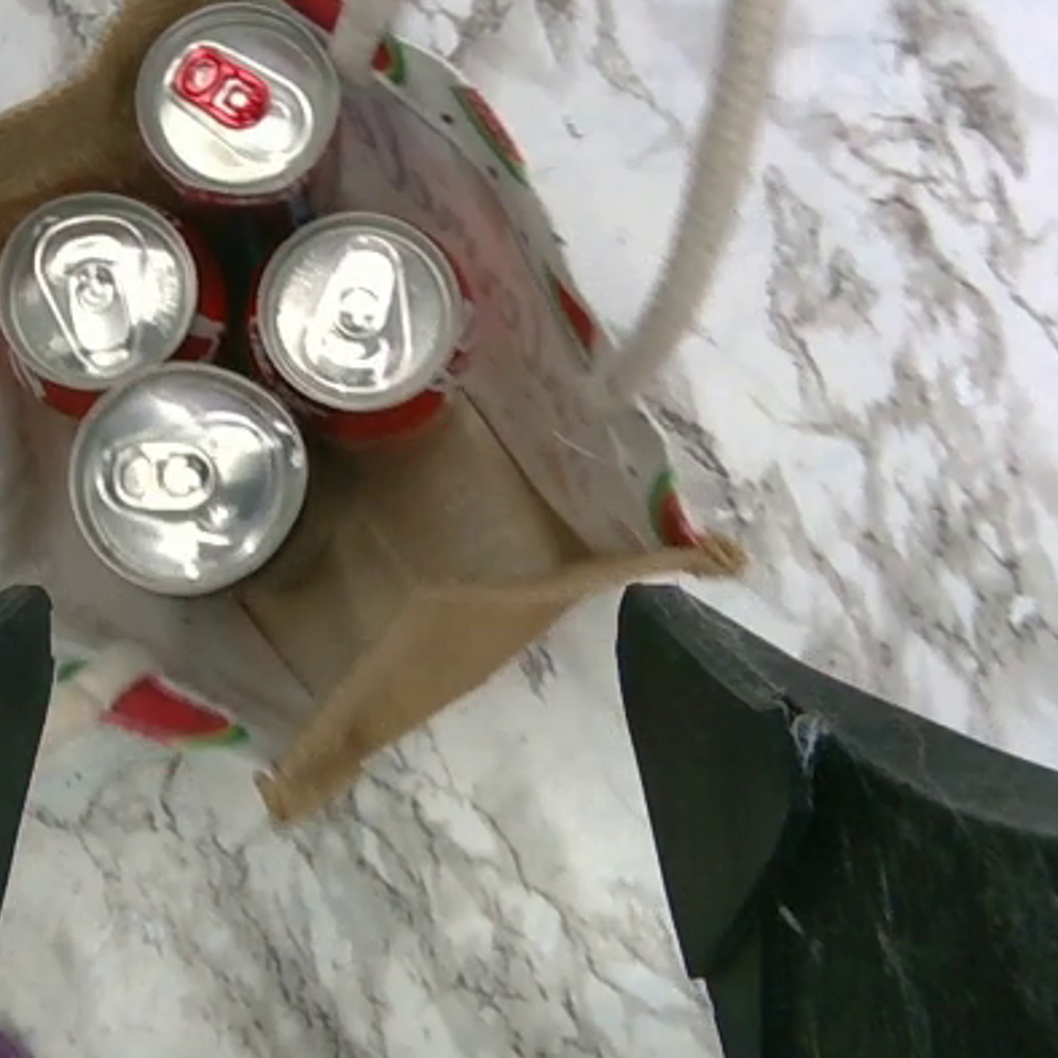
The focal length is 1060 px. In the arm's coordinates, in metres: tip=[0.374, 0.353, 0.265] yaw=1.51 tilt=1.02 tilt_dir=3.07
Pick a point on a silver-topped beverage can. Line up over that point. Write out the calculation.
Silver-topped beverage can: pixel (191, 455)
Where the gripper would land: (337, 614)
Offset right in the picture ≈ -0.034 m
Offset up in the picture ≈ 0.036 m
Picture right, in the arm's axes = (cos(yaw), sin(yaw)) = (cos(1.51), sin(1.51)) = (0.061, 0.998)
Picture up, in the arm's axes = (-sin(yaw), cos(yaw)) = (-0.998, 0.061)
Move = offset right * picture right + offset up * picture up = -0.034 * (0.061, 0.998) + 0.036 * (-0.998, 0.061) = (-0.038, -0.032) m
New position = tip + move = (0.374, 0.353) + (-0.038, -0.032) = (0.336, 0.321) m
Distance to move = sqrt((-0.038)^2 + (-0.032)^2) = 0.050 m
Lined up to begin with (within 0.02 m)? 0.050 >= 0.02, so no
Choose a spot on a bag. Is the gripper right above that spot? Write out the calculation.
Bag: pixel (460, 535)
Where the gripper would land: (337, 614)
Offset right in the picture ≈ 0.045 m
Offset up in the picture ≈ 0.029 m
Picture right, in the arm's axes = (cos(yaw), sin(yaw)) = (cos(1.51), sin(1.51)) = (0.061, 0.998)
Picture up, in the arm's axes = (-sin(yaw), cos(yaw)) = (-0.998, 0.061)
Move = offset right * picture right + offset up * picture up = 0.045 * (0.061, 0.998) + 0.029 * (-0.998, 0.061) = (-0.026, 0.047) m
New position = tip + move = (0.374, 0.353) + (-0.026, 0.047) = (0.348, 0.400) m
Distance to move = sqrt((-0.026)^2 + 0.047^2) = 0.054 m
Lined up (within 0.02 m)? 0.054 >= 0.02, so no
